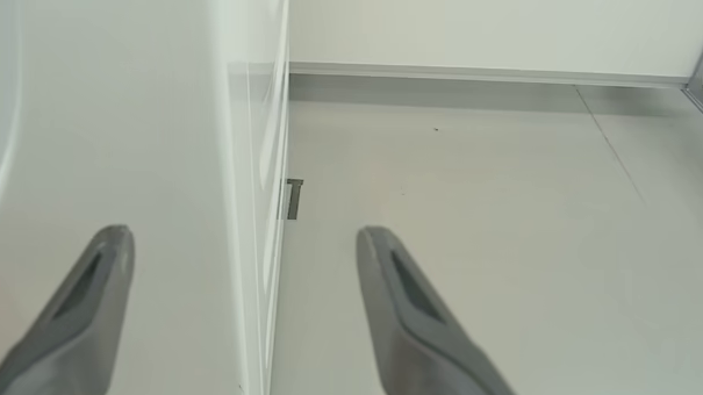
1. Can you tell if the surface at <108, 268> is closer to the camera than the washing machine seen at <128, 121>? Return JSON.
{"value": true}
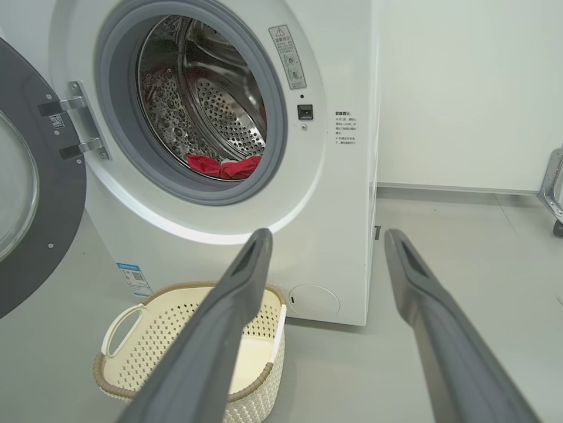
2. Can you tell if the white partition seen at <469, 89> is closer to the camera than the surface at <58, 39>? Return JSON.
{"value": false}
